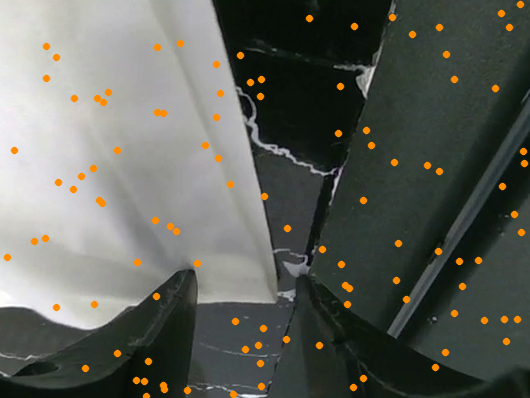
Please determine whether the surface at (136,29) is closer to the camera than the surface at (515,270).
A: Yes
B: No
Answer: A
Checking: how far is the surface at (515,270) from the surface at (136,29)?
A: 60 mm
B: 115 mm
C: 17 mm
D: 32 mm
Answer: B
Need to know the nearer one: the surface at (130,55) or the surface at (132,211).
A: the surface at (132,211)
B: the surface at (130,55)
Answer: B
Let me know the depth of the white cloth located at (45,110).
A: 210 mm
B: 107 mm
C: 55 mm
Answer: B
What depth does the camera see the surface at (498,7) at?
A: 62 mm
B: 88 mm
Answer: B
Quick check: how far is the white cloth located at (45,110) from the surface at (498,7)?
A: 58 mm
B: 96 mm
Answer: B
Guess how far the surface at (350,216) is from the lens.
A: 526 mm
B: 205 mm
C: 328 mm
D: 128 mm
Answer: D
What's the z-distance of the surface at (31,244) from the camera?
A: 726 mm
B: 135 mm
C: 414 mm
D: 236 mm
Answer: B
